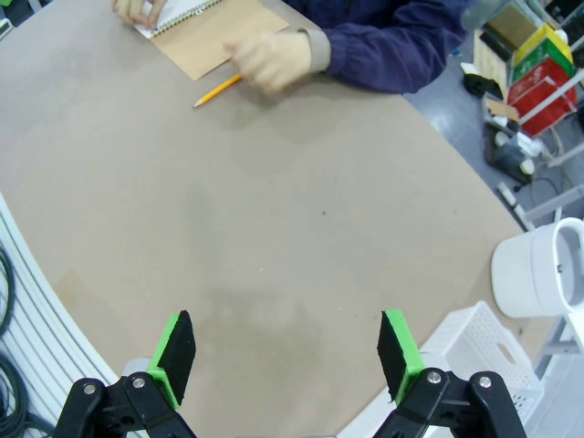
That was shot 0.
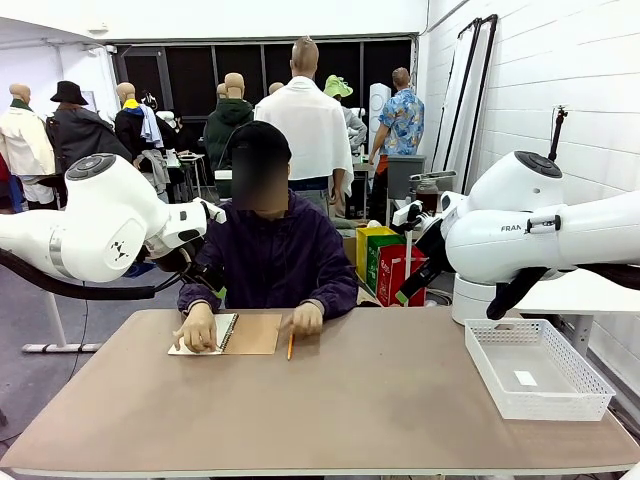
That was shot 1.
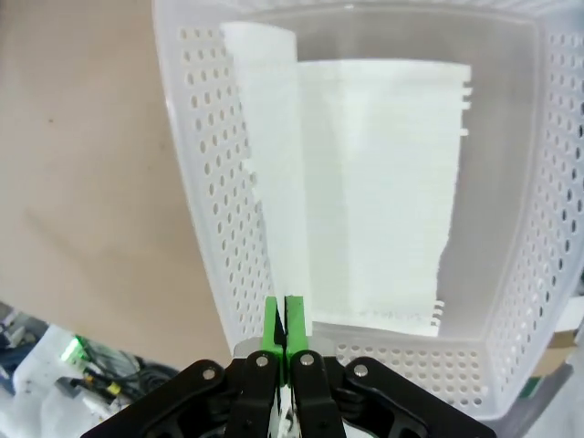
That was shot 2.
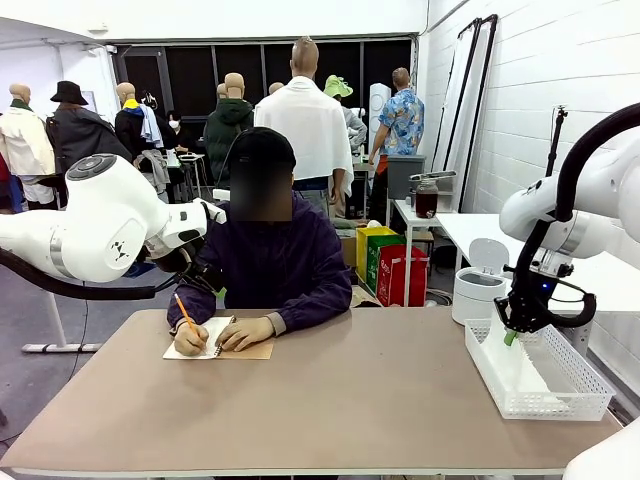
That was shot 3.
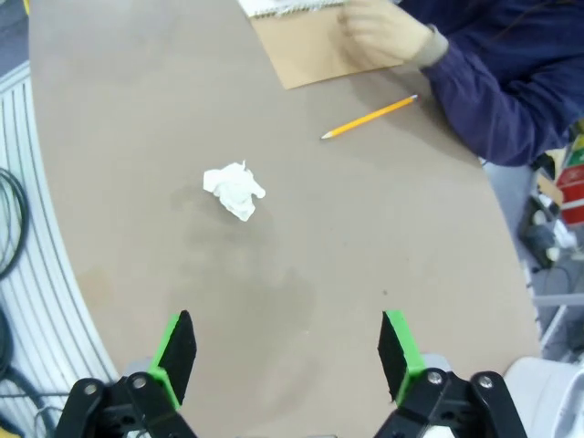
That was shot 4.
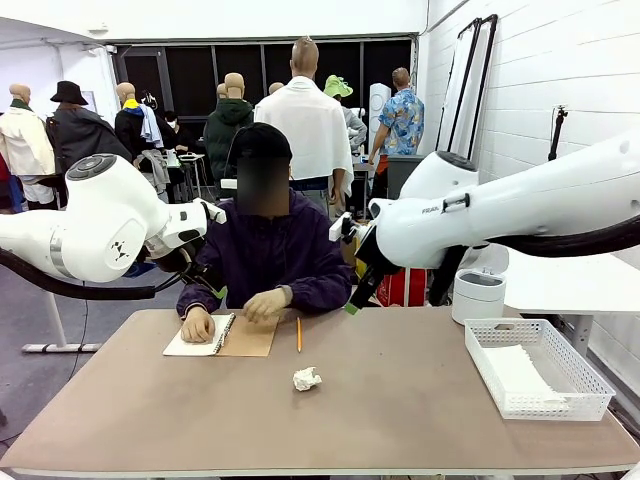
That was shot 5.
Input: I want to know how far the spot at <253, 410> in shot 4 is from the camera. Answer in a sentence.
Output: The depth of the spot at <253, 410> in shot 4 is 35.4 cm.
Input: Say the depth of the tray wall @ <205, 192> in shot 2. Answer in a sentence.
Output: The depth of the tray wall @ <205, 192> in shot 2 is 17.2 cm.
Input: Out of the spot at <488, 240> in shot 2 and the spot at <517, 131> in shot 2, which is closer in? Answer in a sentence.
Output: Out of the spot at <488, 240> in shot 2 and the spot at <517, 131> in shot 2, closest to the camera is the spot at <517, 131> in shot 2.
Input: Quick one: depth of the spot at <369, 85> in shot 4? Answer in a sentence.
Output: In camera coordinates, the spot at <369, 85> in shot 4 has a depth of 44.5 cm.
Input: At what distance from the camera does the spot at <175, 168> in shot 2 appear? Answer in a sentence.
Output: The spot at <175, 168> in shot 2 appears at a camera distance of 25.0 cm.
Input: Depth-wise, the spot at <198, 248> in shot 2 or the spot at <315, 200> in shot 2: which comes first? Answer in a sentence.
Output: Of the spot at <198, 248> in shot 2 and the spot at <315, 200> in shot 2, the camera is closer to the spot at <315, 200> in shot 2.
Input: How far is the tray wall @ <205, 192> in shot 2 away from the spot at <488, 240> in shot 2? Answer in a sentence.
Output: distance from the tray wall @ <205, 192> in shot 2 to the spot at <488, 240> in shot 2 is roughly 19.1 cm
